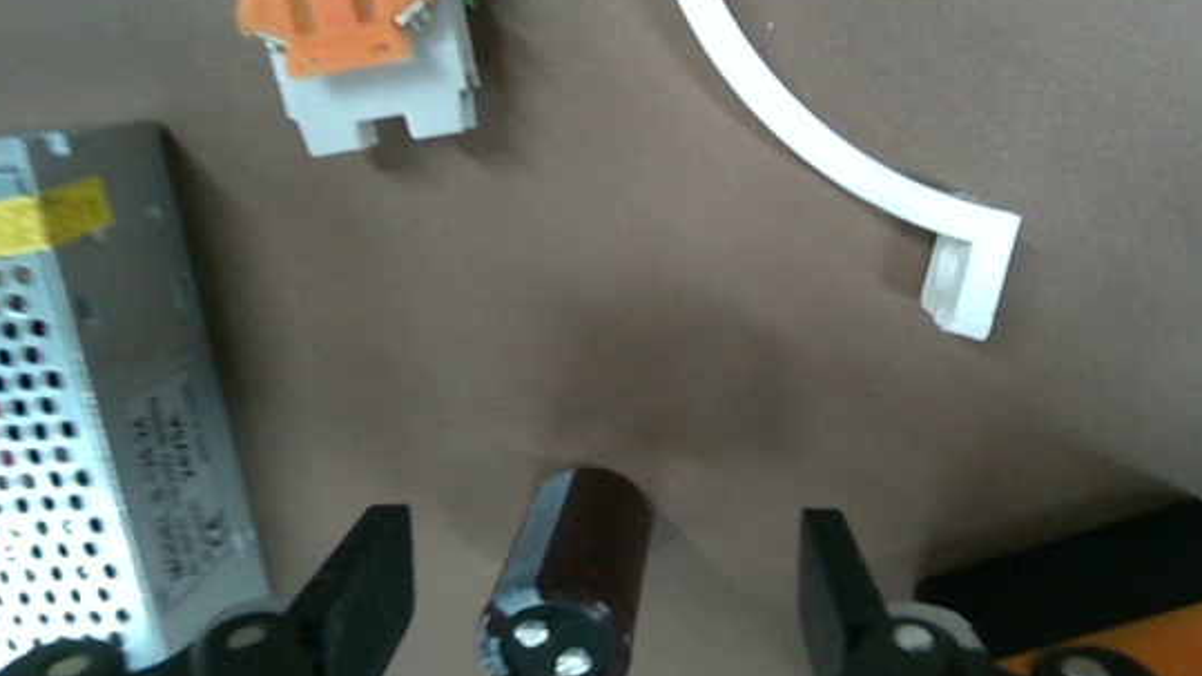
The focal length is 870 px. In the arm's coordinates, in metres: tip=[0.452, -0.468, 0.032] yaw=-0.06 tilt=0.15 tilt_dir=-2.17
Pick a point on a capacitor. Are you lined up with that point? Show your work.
Capacitor: pixel (558, 616)
Going straight down, the gripper lands at: (606, 564)
Error right in the image ~ -0.008 m
Error up in the image ~ -0.005 m
Image right, in the arm's axes = (cos(yaw), sin(yaw)) = (cos(-0.06), sin(-0.06)) = (0.998, -0.060)
Image up, in the arm's axes = (-sin(yaw), cos(yaw)) = (0.060, 0.998)
Move = error right * image right + error up * image up = -0.008 * (0.998, -0.060) + (-0.005) * (0.060, 0.998) = (-0.008, -0.005) m
Goal = tip + move = (0.452, -0.468) + (-0.008, -0.005) = (0.444, -0.473) m
Distance to move = sqrt((-0.008)**2 + (-0.005)**2) = 0.009 m
Lined up (within 0.02 m)? 0.009 < 0.02, so yes
